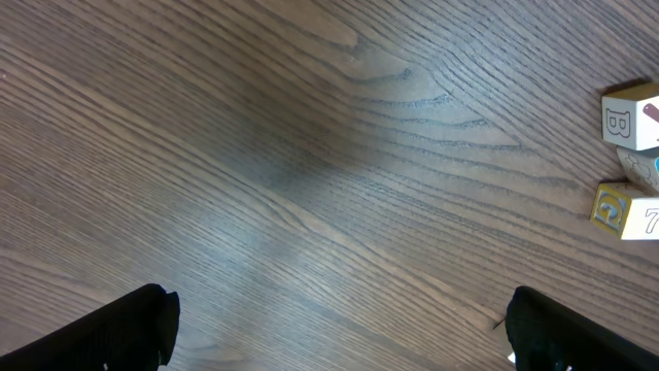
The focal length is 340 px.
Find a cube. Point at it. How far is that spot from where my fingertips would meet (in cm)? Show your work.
Where the fingertips would meet: at (327, 304), depth ≈ 9.5 cm
Cube: at (630, 106), depth ≈ 19.3 cm
Forward = object depth − fingertip depth = 19.3 − 9.5 = 9.8 cm
Right of the fingertips ≈ 17.6 cm
Down from the fingertips ≈ -8.0 cm
Total distance = √(forward² + right² + down²) = √(9.8² + 17.6² + (-8.0)²) = 21.7 cm
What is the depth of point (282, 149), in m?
0.237
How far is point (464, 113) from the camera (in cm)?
22.3
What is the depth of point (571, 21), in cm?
20.1
